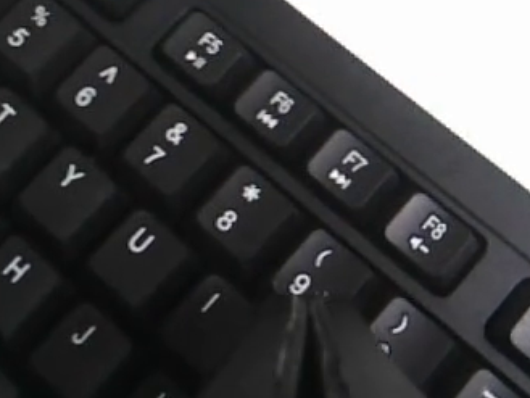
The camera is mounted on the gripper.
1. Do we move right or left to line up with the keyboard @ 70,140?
left
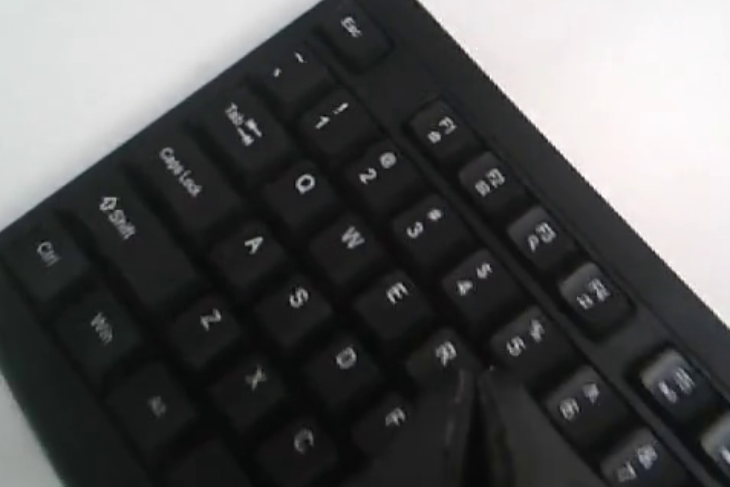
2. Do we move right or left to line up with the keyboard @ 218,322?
left
